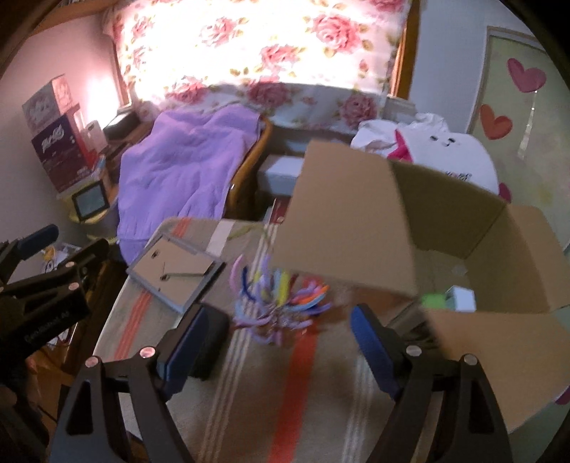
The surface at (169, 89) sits 0.76 m from the camera.
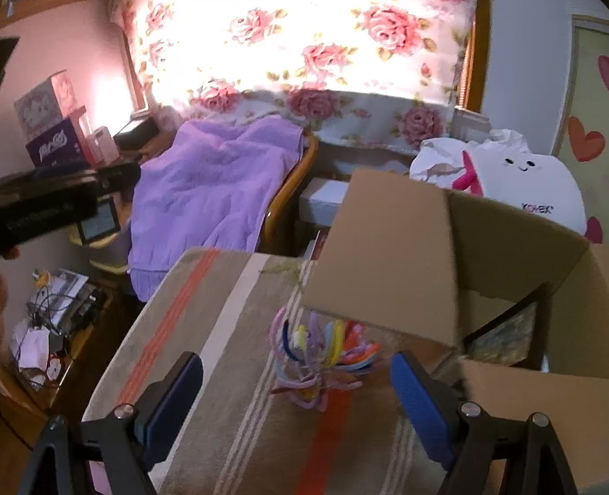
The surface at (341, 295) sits 0.20 m from the camera.
